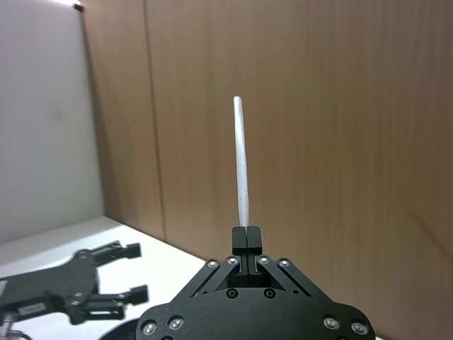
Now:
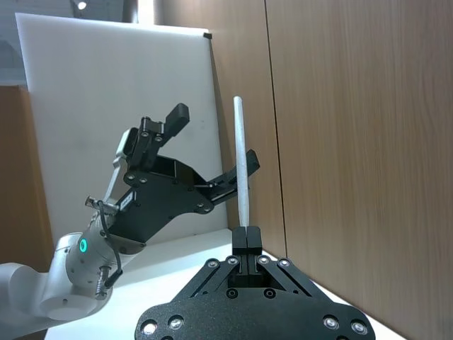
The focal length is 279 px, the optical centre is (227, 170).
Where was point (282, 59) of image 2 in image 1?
[159, 48]
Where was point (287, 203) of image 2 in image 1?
[164, 186]
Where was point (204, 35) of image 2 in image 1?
[75, 6]
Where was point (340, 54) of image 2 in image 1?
[210, 52]
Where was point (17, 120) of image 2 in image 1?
out of view
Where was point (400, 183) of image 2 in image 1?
[253, 163]
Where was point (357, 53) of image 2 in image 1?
[223, 53]
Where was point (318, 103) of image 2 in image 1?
[192, 93]
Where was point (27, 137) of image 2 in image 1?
out of view
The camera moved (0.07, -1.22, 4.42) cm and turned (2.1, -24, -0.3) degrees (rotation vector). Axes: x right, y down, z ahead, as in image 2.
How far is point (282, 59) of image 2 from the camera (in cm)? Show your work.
Same point in image 1: (159, 48)
Lens distortion: small
With the camera's turn undone = (159, 48) rotated by (-2.1, 24, 0.3) degrees = (278, 61)
Parallax in x = 278 - 282 = -4 px, too small to triangulate
Depth ≈ 58.0 cm
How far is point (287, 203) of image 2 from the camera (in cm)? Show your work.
Same point in image 1: (164, 186)
Lens distortion: small
With the camera's turn undone = (164, 186) rotated by (-2.1, 24, 0.3) degrees = (283, 196)
Parallax in y = 196 - 203 = -7 px, too small to triangulate
Depth ≈ 64.7 cm
